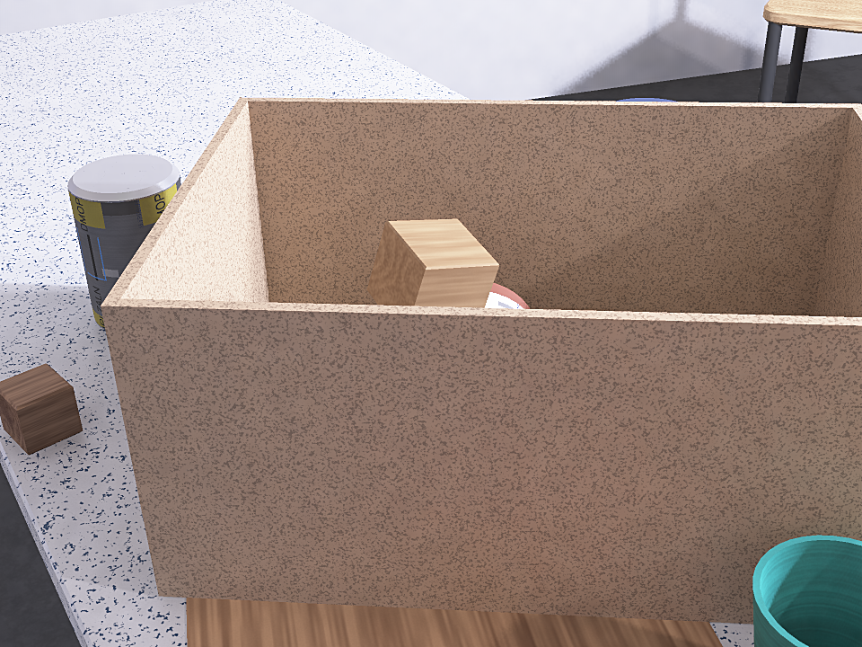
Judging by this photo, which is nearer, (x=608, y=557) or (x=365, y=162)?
(x=608, y=557)

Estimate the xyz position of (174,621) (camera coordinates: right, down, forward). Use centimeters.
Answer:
(-12.7, 14.7, 54.2)

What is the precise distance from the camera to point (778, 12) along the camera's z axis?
214.7 cm

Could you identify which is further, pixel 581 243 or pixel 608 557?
pixel 581 243

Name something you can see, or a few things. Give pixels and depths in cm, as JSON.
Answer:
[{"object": "block", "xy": [431, 266], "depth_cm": 55.9}]

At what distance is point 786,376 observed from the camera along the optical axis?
0.46m

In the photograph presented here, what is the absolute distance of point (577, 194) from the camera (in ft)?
2.29

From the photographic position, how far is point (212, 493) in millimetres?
517

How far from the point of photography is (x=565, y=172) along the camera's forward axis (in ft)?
2.27

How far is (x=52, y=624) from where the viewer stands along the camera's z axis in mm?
1418

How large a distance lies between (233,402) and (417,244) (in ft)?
0.46

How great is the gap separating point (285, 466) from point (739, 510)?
208mm

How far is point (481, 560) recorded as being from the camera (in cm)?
52.6

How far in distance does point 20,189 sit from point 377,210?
1.444 feet

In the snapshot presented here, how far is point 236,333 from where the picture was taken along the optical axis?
18.49 inches

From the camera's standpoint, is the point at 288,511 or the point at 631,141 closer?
the point at 288,511

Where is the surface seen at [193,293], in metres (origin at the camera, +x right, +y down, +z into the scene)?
(-0.125, -0.016, 0.579)

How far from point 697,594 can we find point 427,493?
5.51 inches
